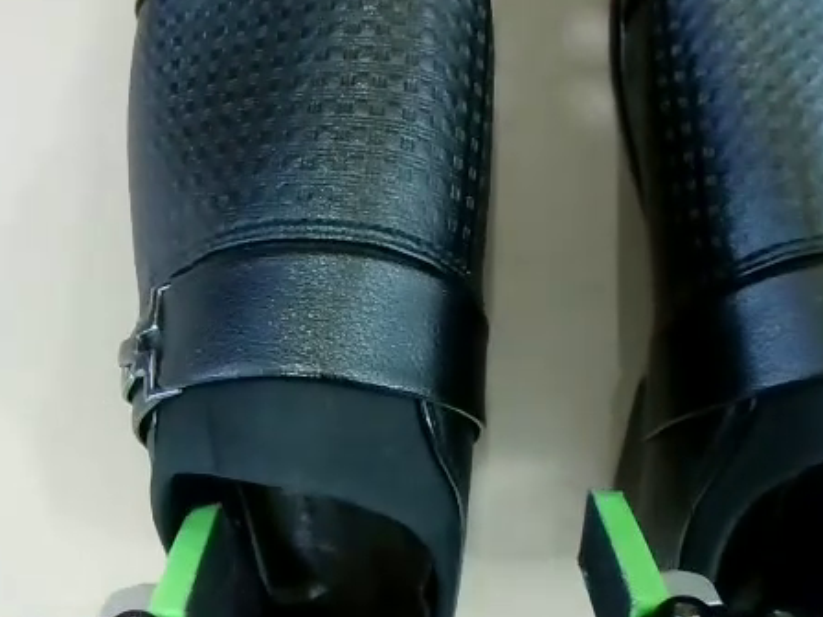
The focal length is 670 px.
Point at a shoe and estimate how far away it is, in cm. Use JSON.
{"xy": [311, 98], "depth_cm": 11.9}
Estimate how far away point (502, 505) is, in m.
0.229
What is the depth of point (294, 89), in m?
0.120
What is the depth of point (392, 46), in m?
0.120
